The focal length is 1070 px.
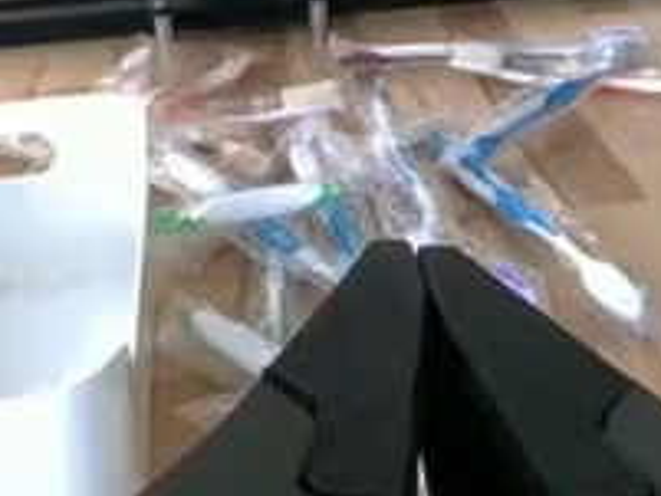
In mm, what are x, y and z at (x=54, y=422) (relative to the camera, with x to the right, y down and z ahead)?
(-67, 41, 263)

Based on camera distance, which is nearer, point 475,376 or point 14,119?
point 475,376

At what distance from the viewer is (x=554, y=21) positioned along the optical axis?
0.691 m

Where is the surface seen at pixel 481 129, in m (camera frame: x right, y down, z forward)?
(0.074, -0.059, 0.522)

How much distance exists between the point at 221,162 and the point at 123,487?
0.251 m

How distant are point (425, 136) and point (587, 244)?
0.400ft

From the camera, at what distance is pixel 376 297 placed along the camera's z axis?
0.092m

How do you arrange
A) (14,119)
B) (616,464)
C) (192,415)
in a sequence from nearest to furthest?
(616,464), (192,415), (14,119)

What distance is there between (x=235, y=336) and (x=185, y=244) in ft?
0.273

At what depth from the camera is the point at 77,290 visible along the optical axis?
444mm

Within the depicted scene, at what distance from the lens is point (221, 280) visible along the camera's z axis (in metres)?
0.435

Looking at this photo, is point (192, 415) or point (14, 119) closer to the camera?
point (192, 415)

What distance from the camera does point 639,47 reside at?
0.623 meters

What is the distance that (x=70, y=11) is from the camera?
0.749 meters

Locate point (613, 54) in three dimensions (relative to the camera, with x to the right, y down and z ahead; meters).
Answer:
(0.161, -0.111, 0.601)

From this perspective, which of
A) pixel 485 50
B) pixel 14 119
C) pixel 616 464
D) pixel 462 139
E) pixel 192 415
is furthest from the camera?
pixel 485 50

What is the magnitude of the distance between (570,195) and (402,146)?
0.080 m

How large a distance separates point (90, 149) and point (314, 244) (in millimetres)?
98

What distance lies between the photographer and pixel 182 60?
681mm

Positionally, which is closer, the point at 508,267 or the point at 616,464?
the point at 616,464

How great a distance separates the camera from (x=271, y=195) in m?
0.445

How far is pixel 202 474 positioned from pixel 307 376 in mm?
14

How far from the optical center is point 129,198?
42.3cm
